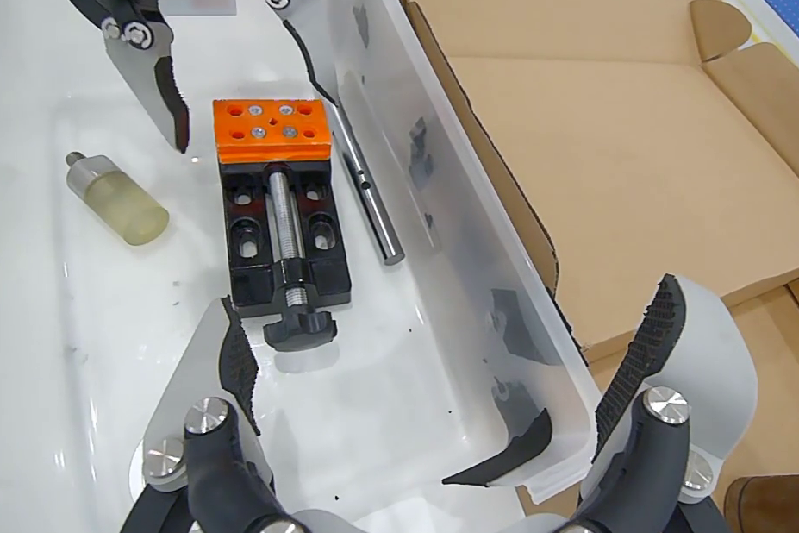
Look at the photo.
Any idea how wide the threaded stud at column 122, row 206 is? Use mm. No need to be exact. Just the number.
24
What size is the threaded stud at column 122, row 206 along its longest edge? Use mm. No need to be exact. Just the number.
63
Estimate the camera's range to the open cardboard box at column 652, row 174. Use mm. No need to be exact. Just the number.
273
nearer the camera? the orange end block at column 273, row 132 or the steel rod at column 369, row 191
orange end block
